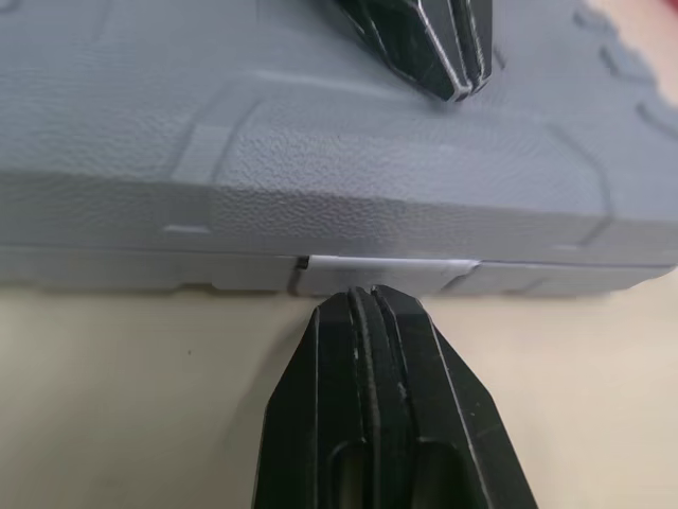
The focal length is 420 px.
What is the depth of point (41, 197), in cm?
6.5
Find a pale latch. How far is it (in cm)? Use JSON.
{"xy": [376, 273], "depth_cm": 9.5}
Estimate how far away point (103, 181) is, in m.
0.06
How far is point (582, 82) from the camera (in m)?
0.12
